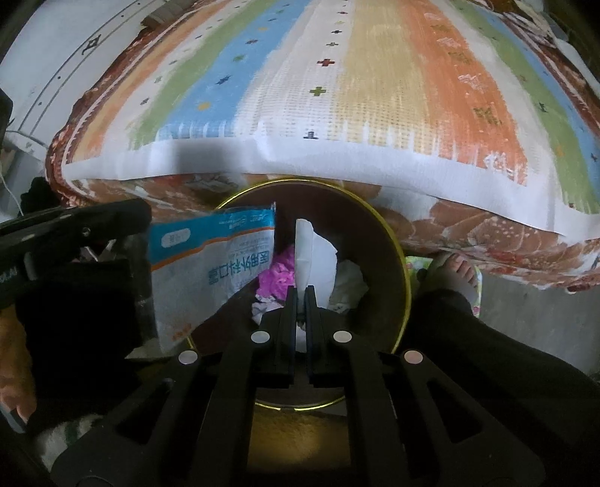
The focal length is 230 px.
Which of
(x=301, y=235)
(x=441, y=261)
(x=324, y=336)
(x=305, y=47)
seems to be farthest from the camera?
(x=441, y=261)

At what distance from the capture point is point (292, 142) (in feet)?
0.686

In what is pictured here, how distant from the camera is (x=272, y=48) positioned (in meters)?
0.255

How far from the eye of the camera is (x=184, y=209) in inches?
18.20

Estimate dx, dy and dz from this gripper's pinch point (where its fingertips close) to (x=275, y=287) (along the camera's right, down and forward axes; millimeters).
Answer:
(-37, 46, 237)

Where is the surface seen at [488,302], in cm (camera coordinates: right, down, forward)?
(68.1, 23.5, 58.8)

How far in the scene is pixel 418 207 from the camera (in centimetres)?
21.8

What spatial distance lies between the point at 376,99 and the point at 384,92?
0.016 m

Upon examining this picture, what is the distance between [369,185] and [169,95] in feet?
1.107

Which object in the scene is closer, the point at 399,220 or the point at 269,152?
the point at 269,152

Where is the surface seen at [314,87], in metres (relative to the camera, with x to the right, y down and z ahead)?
(0.017, -0.157, 0.204)

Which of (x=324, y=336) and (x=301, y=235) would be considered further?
(x=301, y=235)

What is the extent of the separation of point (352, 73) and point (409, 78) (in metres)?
0.066

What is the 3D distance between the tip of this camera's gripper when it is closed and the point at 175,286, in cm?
8.3

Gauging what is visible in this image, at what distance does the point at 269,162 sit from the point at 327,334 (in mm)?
188

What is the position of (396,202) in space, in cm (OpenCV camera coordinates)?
(10.4, -3.6, 22.5)

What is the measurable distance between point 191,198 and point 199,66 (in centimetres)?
24.0

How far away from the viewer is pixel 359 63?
206mm

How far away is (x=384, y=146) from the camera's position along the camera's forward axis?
18.6 cm

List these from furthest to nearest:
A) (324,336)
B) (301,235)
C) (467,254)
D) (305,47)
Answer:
1. (467,254)
2. (305,47)
3. (301,235)
4. (324,336)

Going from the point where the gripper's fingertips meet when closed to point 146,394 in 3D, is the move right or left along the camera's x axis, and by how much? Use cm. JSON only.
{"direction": "left", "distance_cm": 4.7}

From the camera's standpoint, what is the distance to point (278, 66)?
23.0cm

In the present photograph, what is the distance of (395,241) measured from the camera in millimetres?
203

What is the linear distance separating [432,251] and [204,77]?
1.659 ft

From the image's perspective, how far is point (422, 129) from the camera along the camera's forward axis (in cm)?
17.3

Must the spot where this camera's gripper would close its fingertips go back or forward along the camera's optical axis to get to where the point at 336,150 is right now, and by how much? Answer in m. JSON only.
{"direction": "forward", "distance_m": 0.072}

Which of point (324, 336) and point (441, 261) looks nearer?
point (324, 336)
